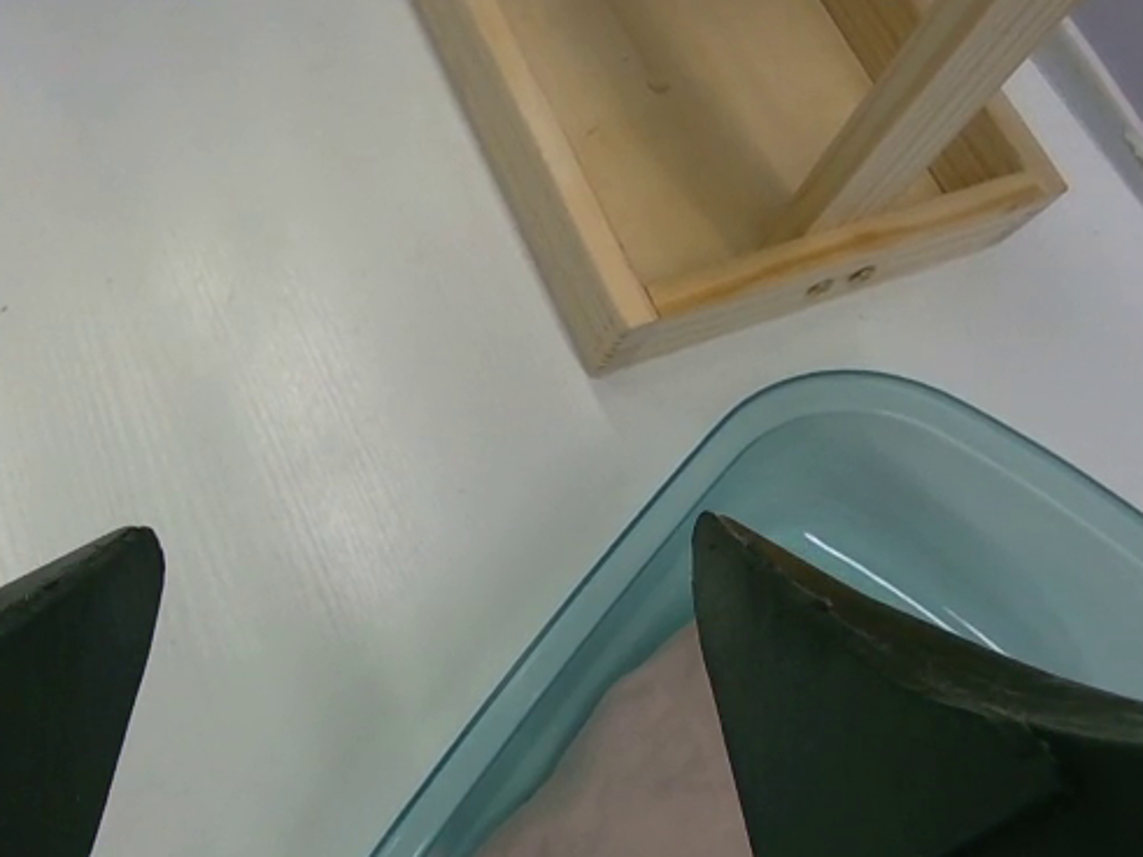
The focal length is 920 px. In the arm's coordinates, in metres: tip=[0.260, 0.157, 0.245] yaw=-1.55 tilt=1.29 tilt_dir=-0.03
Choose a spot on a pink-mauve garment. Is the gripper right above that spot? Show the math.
Pink-mauve garment: at (629, 846)
Where the gripper would land: (354, 707)
Gap right in the picture ≈ 0.091 m
Gap up in the picture ≈ -0.050 m
Picture right, in the arm's axes = (cos(yaw), sin(yaw)) = (cos(-1.55), sin(-1.55)) = (0.021, -1.000)
Picture up, in the arm's axes = (-sin(yaw), cos(yaw)) = (1.000, 0.021)
Move = gap right × picture right + gap up × picture up = 0.091 × (0.021, -1.000) + (-0.050) × (1.000, 0.021) = (-0.048, -0.092) m
Target = tip + move = (0.260, 0.157) + (-0.048, -0.092) = (0.212, 0.065) m
Length of the move = √((-0.048)² + (-0.092)²) = 0.104 m
Lined up (within 0.02 m)? 0.104 ≥ 0.02, so no
